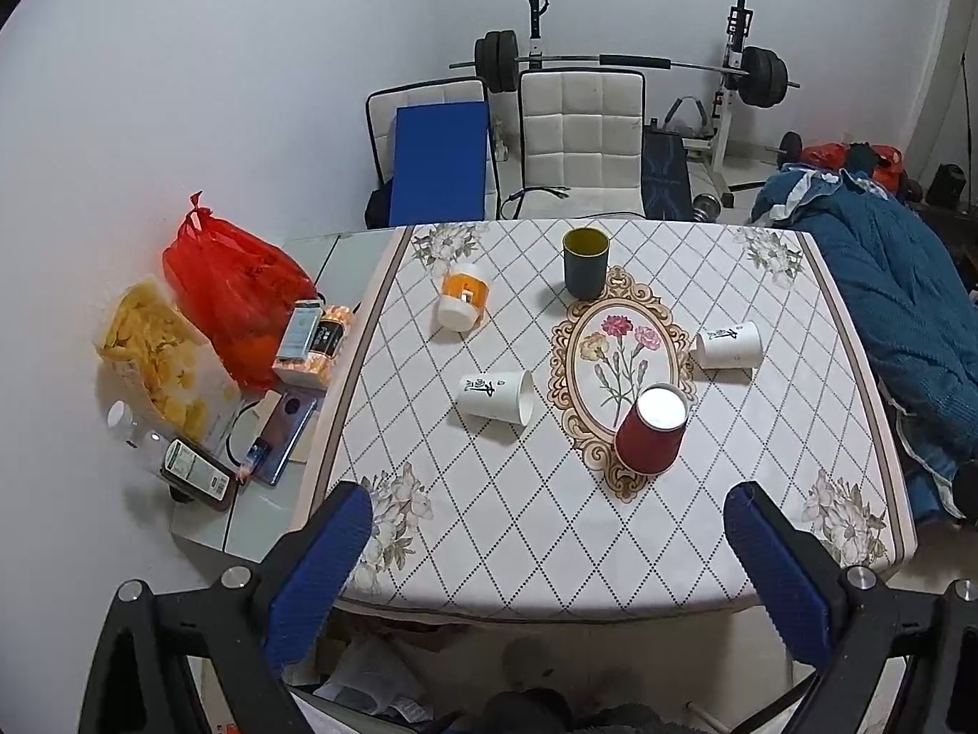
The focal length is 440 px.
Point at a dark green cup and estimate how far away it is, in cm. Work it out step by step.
Location: (584, 247)
Edge pixels: (586, 227), (586, 299)
Size in pixels = 299 − 227 = 72 px
Real size ≈ 11.8 cm
Depth = focal length × real size / size in pixels = 440 × 11.8 / 72 = 72.1 cm
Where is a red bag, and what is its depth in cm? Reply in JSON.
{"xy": [235, 286], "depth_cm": 57.6}
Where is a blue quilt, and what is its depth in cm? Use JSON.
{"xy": [908, 324], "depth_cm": 107.4}
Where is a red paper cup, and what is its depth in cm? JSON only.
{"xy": [647, 444], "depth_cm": 49.7}
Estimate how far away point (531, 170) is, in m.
1.41
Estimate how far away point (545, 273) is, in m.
0.77
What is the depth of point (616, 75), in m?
1.16
